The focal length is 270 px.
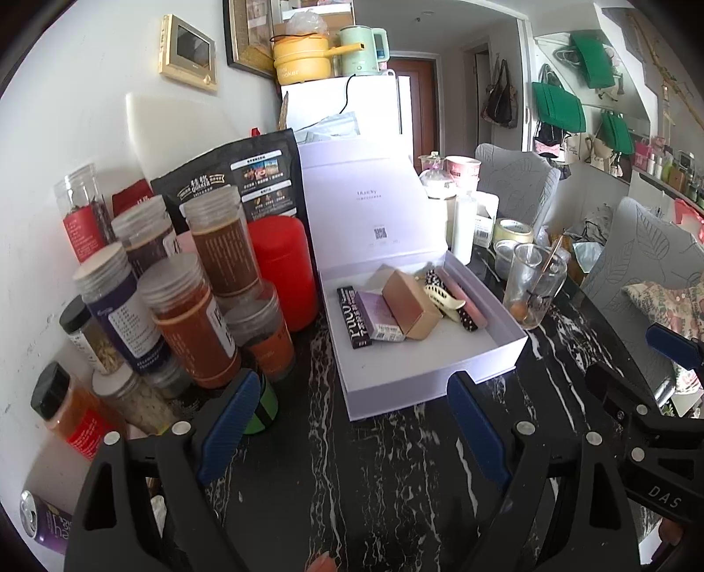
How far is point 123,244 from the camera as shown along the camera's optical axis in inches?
6.67

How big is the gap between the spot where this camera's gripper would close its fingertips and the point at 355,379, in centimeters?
19.2

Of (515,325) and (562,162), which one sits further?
(562,162)

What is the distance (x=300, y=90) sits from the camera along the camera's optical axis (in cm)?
79.1

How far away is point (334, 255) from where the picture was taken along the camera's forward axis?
414 millimetres

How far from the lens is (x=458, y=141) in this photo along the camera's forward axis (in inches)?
108.05

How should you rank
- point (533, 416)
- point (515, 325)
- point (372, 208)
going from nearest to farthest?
point (533, 416) → point (515, 325) → point (372, 208)

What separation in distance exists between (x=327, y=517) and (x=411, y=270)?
1.223ft

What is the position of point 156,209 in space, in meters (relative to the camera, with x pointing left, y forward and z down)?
(0.172, 0.185, -0.078)

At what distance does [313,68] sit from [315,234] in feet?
2.659

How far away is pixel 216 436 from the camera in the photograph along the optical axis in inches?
2.78

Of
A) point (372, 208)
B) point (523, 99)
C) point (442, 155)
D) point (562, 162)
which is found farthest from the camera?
point (442, 155)

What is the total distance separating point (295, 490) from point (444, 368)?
0.634 ft

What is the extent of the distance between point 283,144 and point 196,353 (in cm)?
34.0

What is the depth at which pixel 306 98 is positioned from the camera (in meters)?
0.811

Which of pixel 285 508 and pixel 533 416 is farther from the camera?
pixel 533 416

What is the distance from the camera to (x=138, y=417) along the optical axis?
0.701ft

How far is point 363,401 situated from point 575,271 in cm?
187.0

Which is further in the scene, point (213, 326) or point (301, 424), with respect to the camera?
point (301, 424)

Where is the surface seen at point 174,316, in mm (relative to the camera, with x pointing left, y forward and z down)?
(132, 171, 14)

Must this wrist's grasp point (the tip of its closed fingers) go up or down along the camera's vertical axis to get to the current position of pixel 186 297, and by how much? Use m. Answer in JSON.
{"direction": "up", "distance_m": 0.035}

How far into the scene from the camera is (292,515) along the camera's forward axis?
7.46 inches

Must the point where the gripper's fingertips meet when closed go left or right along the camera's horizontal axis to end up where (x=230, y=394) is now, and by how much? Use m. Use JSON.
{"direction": "left", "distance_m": 0.045}

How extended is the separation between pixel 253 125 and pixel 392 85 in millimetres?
547

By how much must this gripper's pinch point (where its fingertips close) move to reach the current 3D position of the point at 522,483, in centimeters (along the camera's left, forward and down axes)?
(-4.4, -8.4, 1.3)

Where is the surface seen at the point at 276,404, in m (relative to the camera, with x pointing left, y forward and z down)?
(0.084, 0.283, 0.121)

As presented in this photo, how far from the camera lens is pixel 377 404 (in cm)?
26.5
